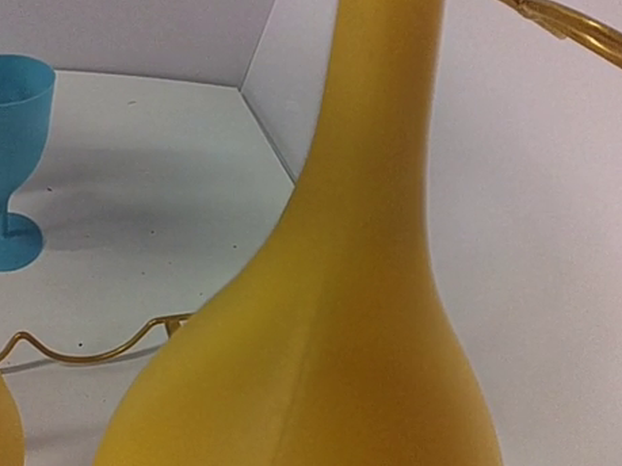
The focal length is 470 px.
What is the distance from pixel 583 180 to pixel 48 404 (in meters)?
0.435

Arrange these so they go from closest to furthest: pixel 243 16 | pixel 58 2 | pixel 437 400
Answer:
pixel 437 400 → pixel 58 2 → pixel 243 16

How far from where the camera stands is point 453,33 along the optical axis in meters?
0.420

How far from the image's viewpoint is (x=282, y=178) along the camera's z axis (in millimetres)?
623

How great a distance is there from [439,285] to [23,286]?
384 mm

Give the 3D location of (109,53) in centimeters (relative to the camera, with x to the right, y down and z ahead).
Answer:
(-30.9, -28.1, 64.0)

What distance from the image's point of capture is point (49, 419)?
276 millimetres

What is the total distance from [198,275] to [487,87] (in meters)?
0.323

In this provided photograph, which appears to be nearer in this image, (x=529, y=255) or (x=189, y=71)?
(x=529, y=255)

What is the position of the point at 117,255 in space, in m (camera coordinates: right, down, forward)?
(-0.183, 0.020, 0.414)

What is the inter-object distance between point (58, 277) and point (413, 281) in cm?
38.8

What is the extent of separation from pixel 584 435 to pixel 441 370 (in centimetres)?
34.9

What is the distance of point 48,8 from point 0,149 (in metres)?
0.409

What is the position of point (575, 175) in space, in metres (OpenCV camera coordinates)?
(0.208, -0.046, 0.326)

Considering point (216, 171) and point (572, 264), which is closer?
point (572, 264)

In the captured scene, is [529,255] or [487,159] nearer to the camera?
[529,255]

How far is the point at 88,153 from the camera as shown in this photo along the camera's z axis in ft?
1.652

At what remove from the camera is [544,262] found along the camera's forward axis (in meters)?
0.350

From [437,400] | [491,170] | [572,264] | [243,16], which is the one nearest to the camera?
[437,400]

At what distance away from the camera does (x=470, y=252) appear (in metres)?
0.413

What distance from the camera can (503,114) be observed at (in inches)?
14.95

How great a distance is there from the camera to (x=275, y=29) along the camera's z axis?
695 mm

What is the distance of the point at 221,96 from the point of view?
735 mm
